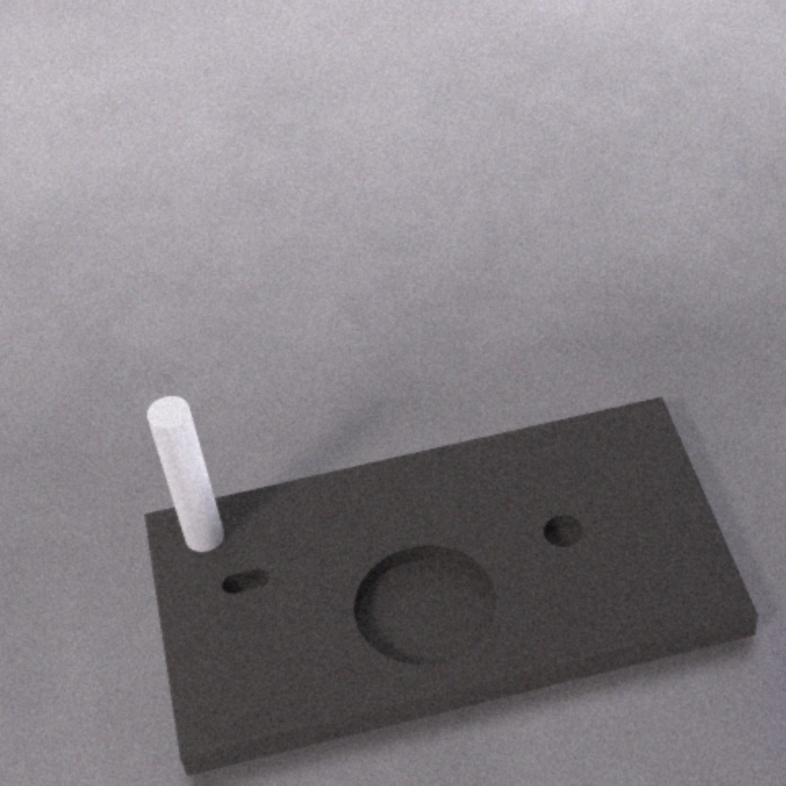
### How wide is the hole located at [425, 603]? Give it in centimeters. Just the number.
3.3

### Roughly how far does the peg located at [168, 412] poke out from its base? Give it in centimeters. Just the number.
4.6

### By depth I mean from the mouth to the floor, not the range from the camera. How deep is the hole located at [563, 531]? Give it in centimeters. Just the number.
0.5

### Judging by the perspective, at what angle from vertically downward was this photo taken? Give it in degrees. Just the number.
42

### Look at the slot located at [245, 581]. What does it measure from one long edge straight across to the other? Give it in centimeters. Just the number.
0.6

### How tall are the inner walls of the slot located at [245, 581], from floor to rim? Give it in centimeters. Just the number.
0.5

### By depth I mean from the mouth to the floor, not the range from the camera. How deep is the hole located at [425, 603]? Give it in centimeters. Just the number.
0.6

